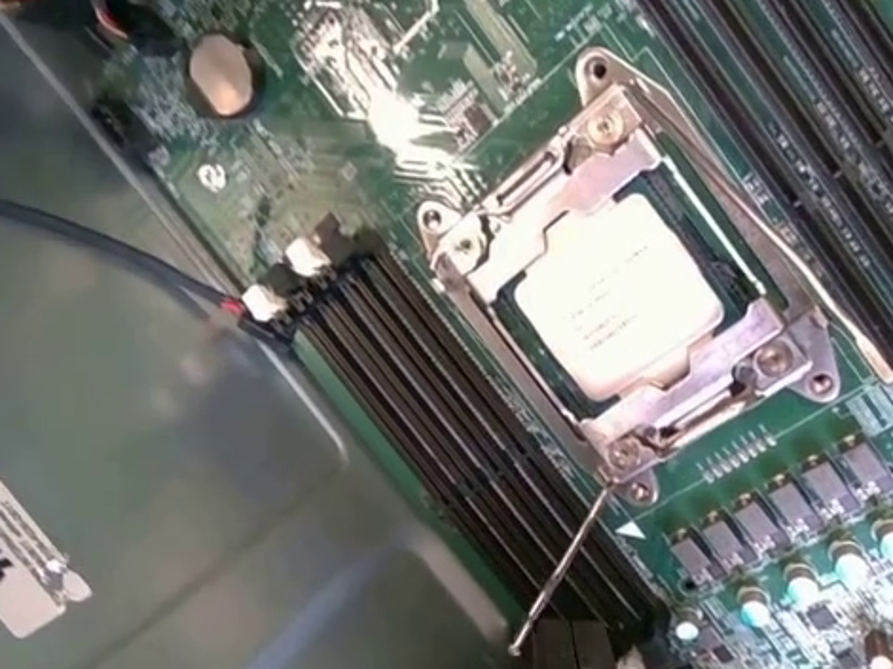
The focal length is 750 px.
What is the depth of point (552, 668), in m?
0.124
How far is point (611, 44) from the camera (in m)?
0.176
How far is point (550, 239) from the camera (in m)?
0.190
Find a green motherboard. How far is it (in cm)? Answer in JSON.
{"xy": [768, 450], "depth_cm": 19.9}
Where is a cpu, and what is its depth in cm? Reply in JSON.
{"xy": [611, 300], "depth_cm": 18.9}
